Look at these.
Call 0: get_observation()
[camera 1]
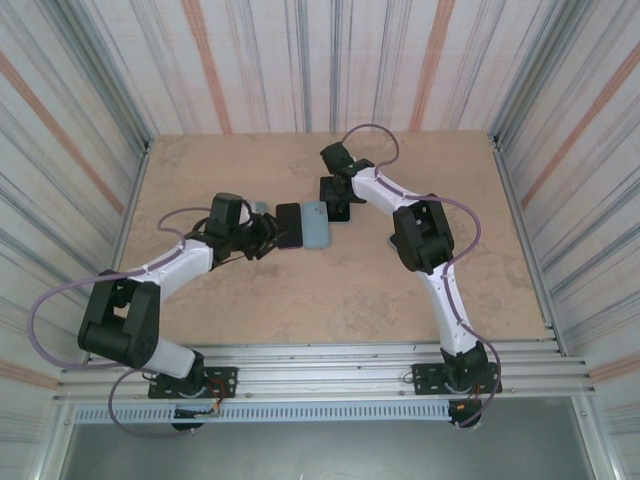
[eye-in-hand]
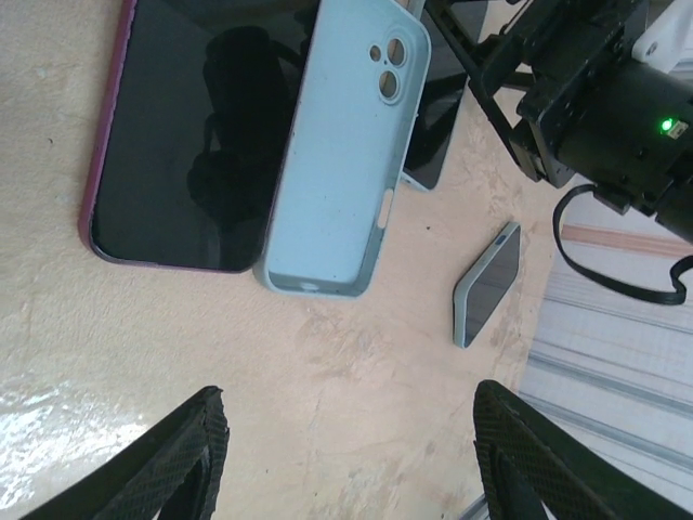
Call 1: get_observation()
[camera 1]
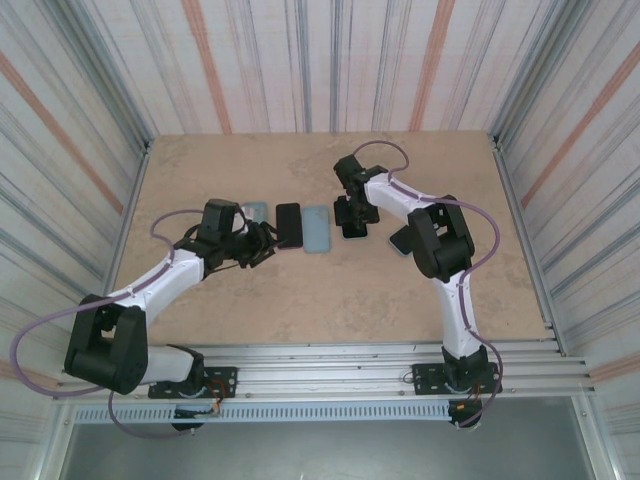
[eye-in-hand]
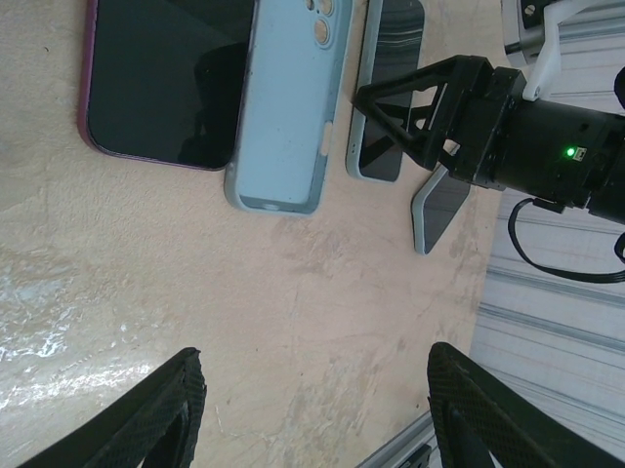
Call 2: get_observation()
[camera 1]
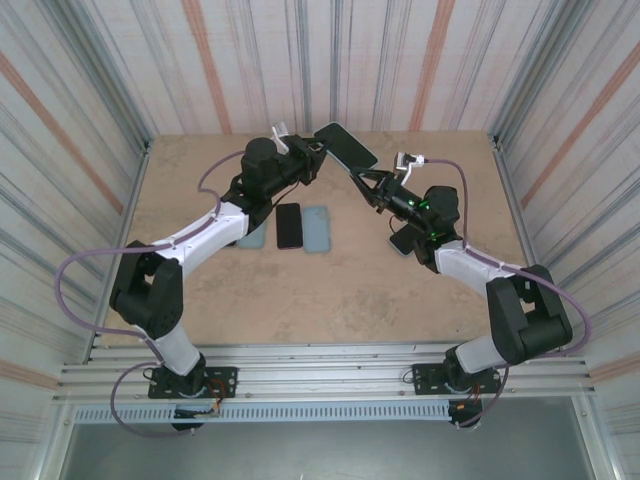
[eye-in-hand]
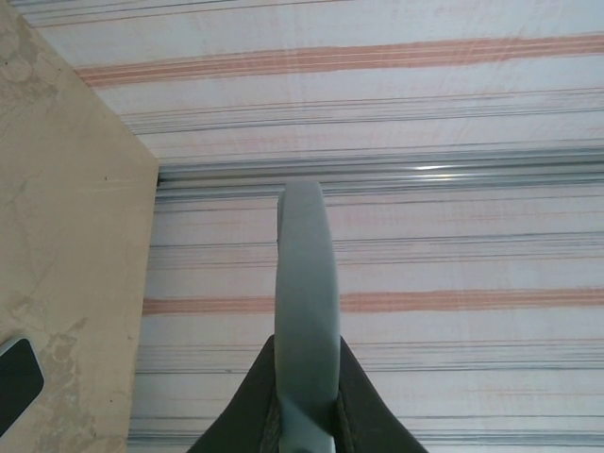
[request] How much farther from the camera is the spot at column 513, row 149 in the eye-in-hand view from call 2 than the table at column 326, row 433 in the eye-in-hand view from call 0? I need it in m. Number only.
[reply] 0.417
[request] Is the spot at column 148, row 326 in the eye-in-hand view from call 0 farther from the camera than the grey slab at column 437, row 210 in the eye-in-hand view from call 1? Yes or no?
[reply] No
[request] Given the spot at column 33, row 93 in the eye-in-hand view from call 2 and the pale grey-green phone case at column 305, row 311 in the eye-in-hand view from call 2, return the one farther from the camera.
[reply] spot at column 33, row 93 in the eye-in-hand view from call 2
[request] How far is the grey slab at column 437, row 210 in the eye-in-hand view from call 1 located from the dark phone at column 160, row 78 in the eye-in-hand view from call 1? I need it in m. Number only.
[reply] 0.329
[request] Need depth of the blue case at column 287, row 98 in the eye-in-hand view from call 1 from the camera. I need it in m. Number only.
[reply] 0.222
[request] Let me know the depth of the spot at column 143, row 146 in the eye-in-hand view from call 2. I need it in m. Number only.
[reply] 0.659
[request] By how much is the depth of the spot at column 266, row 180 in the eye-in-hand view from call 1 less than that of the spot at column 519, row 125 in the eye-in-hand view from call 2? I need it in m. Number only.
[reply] 0.391
